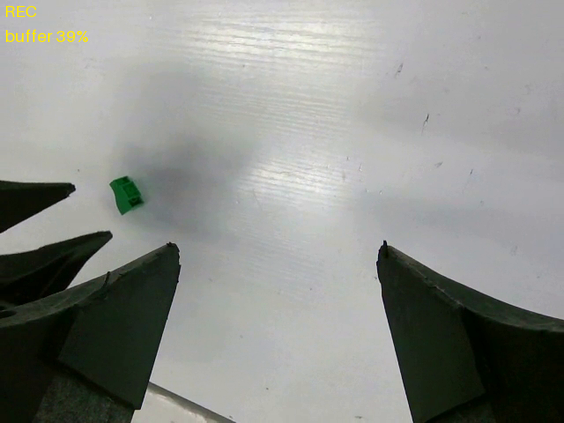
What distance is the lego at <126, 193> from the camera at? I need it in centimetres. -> 33.1cm
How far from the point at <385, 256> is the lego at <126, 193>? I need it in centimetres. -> 27.6cm
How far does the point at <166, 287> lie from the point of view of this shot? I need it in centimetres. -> 13.6cm
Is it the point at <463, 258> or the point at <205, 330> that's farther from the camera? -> the point at <205, 330>
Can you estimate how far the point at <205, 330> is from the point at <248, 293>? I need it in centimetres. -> 8.5cm
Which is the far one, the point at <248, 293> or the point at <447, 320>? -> the point at <248, 293>
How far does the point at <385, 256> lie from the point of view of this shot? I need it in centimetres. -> 13.9cm
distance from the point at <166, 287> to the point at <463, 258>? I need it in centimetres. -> 20.0cm
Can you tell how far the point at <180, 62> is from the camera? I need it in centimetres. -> 27.3cm
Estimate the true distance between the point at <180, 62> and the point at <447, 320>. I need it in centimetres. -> 26.9cm
